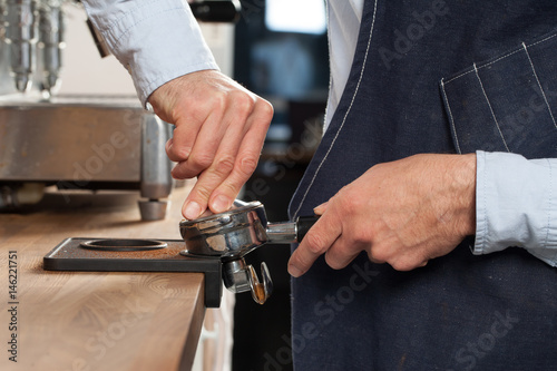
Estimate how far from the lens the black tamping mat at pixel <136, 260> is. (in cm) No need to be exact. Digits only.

80

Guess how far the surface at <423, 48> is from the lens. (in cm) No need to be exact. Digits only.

91

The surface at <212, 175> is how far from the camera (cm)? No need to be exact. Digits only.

84

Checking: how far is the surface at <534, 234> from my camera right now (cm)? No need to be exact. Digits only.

81

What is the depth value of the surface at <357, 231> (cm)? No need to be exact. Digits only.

83

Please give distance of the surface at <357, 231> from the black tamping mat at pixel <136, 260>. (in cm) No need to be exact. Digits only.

19

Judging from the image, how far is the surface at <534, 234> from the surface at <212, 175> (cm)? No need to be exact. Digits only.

27

